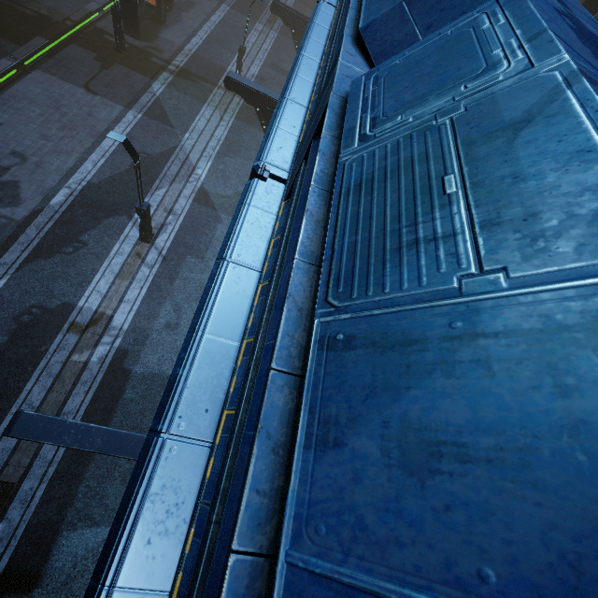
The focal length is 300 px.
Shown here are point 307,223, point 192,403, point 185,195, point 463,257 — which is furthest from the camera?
point 185,195

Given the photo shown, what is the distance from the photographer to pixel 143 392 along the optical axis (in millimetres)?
12438

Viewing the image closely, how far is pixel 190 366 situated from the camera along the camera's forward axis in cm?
222

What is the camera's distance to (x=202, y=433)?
2059 mm

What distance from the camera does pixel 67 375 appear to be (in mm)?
11781

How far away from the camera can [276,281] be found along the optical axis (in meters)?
1.89

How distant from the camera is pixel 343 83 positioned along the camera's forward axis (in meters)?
2.17

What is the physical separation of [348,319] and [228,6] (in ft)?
137

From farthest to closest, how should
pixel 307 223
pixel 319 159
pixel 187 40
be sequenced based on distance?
pixel 187 40
pixel 319 159
pixel 307 223

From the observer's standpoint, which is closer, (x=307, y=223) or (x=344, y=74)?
(x=307, y=223)

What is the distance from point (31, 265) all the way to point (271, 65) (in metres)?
26.4

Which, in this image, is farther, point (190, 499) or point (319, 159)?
point (190, 499)

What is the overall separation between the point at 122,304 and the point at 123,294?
479mm

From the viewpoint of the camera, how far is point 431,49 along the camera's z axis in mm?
1665

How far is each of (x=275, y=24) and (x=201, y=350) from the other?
1636 inches

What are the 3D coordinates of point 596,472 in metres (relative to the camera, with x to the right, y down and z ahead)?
(0.53, 0.31, 0.53)

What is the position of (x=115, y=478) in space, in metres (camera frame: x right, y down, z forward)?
(-6.71, 6.57, 10.92)

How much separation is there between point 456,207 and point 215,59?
31.8 meters

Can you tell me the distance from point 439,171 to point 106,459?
1411cm

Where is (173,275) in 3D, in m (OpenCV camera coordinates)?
(-6.39, -1.21, 15.20)

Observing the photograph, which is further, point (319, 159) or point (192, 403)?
point (192, 403)

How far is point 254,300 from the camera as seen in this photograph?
97.3 inches

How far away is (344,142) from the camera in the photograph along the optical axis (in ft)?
5.37
